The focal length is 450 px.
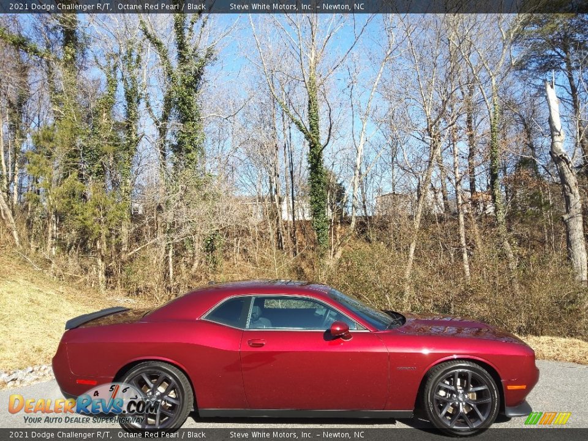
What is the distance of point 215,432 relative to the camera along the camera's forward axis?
4070 millimetres

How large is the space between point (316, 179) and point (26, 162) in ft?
57.7

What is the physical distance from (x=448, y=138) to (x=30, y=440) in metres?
18.9

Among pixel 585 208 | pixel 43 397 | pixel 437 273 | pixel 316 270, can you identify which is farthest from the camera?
pixel 585 208

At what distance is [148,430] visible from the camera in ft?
13.3

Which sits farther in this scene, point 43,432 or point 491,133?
point 491,133

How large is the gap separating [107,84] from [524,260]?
16.9m

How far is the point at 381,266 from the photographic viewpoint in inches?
395

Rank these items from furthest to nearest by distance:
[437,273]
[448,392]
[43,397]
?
[437,273] → [43,397] → [448,392]

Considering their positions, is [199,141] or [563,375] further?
[199,141]

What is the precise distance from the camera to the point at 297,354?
405 cm

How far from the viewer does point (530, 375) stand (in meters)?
4.08

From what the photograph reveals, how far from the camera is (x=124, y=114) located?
1955cm

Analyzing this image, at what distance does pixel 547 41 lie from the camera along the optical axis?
71.6 feet

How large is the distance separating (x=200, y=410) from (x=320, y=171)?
52.7 feet

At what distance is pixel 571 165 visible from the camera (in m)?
12.4

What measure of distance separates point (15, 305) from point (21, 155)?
17002 millimetres

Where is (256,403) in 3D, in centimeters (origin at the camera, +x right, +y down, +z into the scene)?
(-33, 164, 405)

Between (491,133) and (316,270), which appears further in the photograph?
(491,133)

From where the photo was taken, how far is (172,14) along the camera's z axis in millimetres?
19328

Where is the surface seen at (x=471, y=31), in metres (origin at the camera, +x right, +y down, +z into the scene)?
(7.03, -7.49, 17.88)

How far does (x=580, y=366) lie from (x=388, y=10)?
15552mm

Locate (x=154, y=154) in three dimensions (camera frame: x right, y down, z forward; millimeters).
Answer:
(-5946, -2836, 19234)
